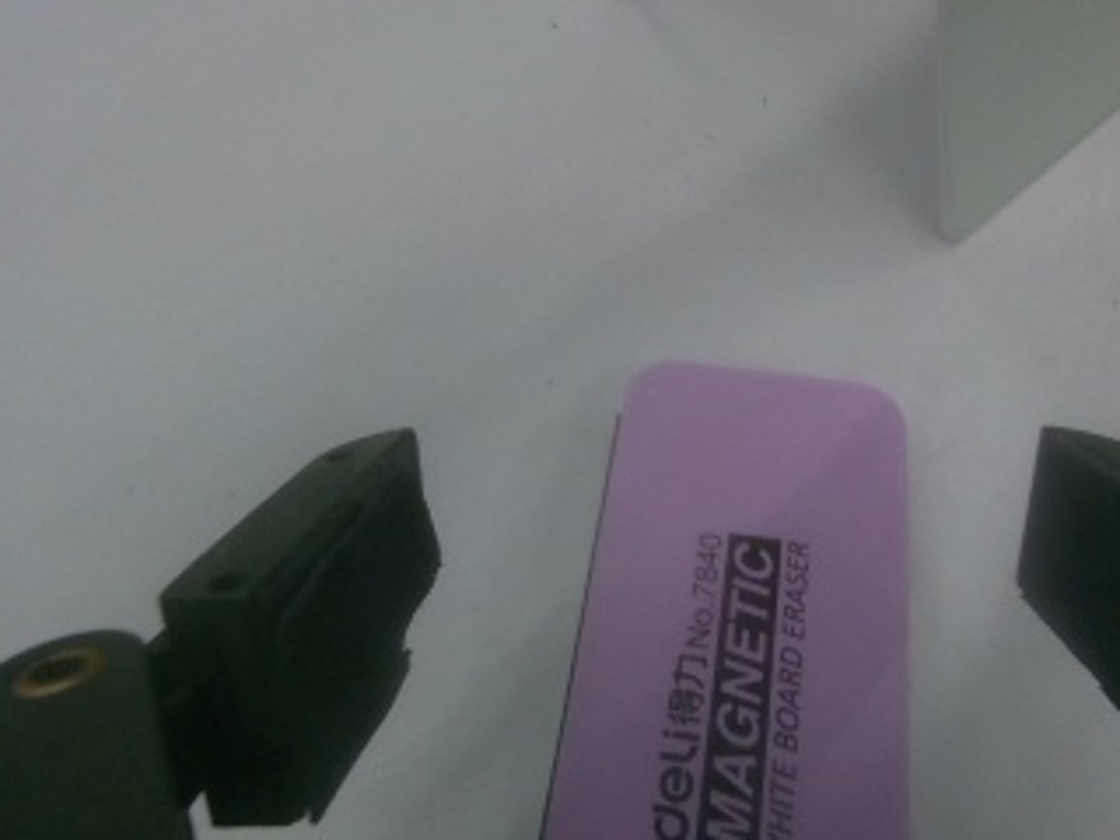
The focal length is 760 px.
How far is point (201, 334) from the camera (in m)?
0.179
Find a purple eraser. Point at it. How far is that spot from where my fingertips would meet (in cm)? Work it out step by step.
Where the fingertips would meet: pixel (716, 470), depth: about 11.4 cm
Purple eraser: pixel (736, 719), depth: about 11.1 cm
Forward = object depth - fingertip depth = 11.1 - 11.4 = -0.3 cm
Right of the fingertips: about 0.3 cm
Down from the fingertips: about 3.6 cm
Straight-line distance = sqrt(forward^2 + right^2 + down^2) = sqrt((-0.3)^2 + 0.3^2 + 3.6^2) = 3.6 cm
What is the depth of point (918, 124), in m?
0.205
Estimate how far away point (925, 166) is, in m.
0.199
